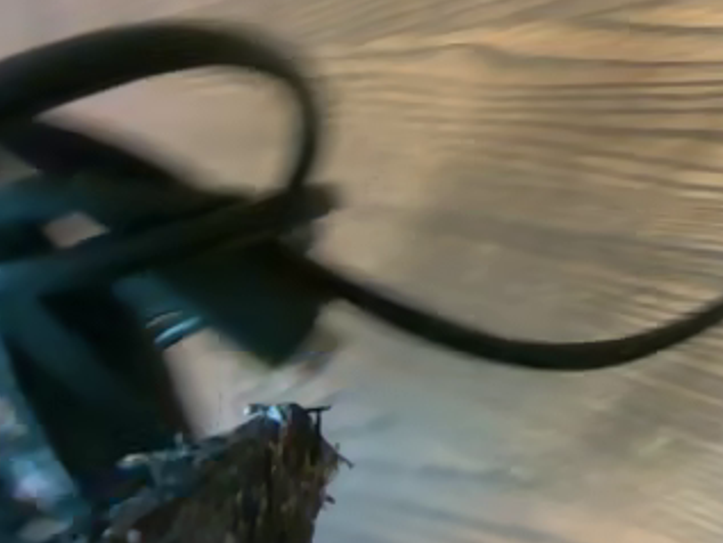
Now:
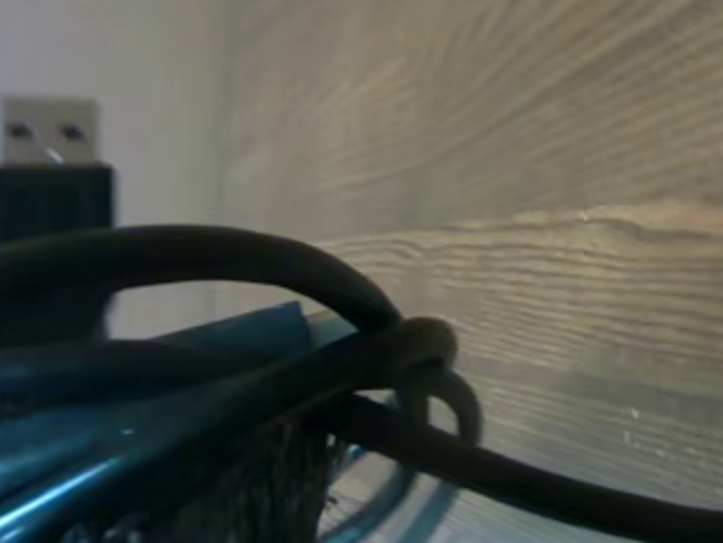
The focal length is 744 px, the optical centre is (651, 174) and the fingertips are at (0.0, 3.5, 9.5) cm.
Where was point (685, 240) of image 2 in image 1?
[549, 66]
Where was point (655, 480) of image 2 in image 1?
[506, 315]
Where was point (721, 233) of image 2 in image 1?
[588, 58]
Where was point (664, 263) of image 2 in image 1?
[525, 91]
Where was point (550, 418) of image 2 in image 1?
[402, 257]
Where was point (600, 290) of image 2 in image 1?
[457, 122]
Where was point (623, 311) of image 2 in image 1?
[480, 143]
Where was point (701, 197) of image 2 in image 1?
[570, 19]
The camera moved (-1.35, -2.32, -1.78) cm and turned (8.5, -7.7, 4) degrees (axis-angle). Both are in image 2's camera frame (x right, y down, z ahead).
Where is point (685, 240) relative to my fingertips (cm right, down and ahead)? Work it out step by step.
Same point in image 1: (549, 66)
Lens distortion: small
With the camera's turn undone = (549, 66) rotated by (-8.5, 7.7, -4) degrees = (647, 181)
Parallax in y = 181 - 240 = -59 px
Pixels from centre = 181 - 174 = 7 px
Depth = (focal length · move down - pixels from centre · move ahead) / parallax = (744 · (-2.32) - 7 · (-1.78)) / (-59) = (-1726.08 - (-12.46)) / (-59) = -1713.62 / (-59) = 29.0 cm
Right of the camera = (x - centre x) · depth / focal length = (685 - 651) · 29.0 / 744 = 1.3 cm
Down from the camera = (y - centre y) · depth / focal length = (240 - 174) · 29.0 / 744 = 2.6 cm
Offset = (right, down, depth) - fingertips = (1.3, 2.6, 29.0) - (0.0, 3.5, 9.5) = (1.3, -0.9, 19.5) cm
Is that point where the fingertips would close? no
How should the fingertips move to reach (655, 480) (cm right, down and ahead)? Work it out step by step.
Same point in image 1: (506, 315)
Lens distortion: small
With the camera's turn undone = (506, 315) rotated by (-8.5, 7.7, -4) degrees = (618, 437)
Parallax in y = 437 - 480 = -43 px
Pixels from centre = 437 - 174 = 263 px
Depth = (focal length · move down - pixels from centre · move ahead) / parallax = (744 · (-2.32) - 263 · (-1.78)) / (-43) = (-1726.08 - (-468.14)) / (-43) = -1257.94 / (-43) = 29.3 cm
Right of the camera = (x - centre x) · depth / focal length = (655 - 651) · 29.3 / 744 = 0.2 cm
Down from the camera = (y - centre y) · depth / focal length = (480 - 174) · 29.3 / 744 = 12.1 cm
Offset = (right, down, depth) - fingertips = (0.2, 12.1, 29.3) - (0.0, 3.5, 9.5) = (0.2, 8.6, 19.8) cm
Is that point where the fingertips would close? no
